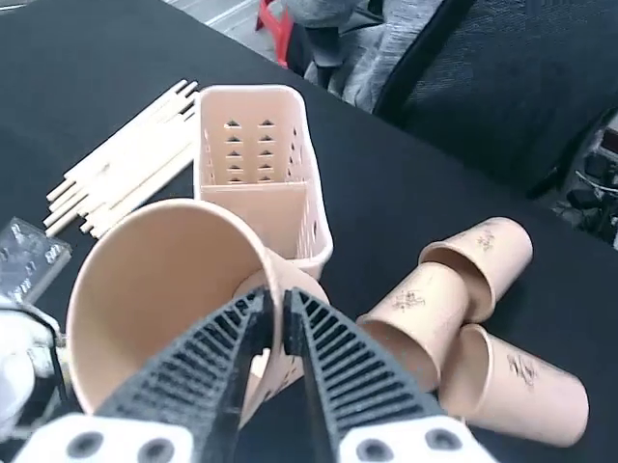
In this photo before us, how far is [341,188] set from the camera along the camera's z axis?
18.13 inches

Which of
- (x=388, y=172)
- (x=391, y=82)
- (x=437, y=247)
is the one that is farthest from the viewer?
(x=391, y=82)

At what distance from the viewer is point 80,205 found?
16.96 inches

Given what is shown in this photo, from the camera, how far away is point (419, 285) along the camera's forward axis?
352 millimetres

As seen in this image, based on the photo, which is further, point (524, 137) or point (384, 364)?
point (524, 137)

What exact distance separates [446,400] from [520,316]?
0.112m

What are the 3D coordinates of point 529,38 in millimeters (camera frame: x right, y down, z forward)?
(256, -214, 499)

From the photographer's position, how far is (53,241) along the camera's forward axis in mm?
412

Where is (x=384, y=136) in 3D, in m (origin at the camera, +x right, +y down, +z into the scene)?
(0.093, -0.103, 0.503)

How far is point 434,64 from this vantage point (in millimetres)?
555

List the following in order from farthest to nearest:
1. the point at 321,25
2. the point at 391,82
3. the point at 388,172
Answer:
1. the point at 321,25
2. the point at 391,82
3. the point at 388,172

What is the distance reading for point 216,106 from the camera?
0.319 metres

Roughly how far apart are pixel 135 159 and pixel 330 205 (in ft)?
0.691

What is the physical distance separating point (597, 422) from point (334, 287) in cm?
23.9

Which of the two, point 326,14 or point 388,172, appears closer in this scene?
point 388,172

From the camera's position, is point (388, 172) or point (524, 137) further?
point (524, 137)

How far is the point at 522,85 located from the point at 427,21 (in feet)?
0.473

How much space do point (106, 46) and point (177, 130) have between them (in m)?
0.177

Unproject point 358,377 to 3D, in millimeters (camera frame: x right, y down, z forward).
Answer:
(12, 32, 94)

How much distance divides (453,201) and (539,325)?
143 millimetres

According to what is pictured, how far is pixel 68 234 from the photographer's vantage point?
418 mm

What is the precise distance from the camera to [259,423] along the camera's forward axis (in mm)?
341

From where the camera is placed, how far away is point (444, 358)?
0.333m
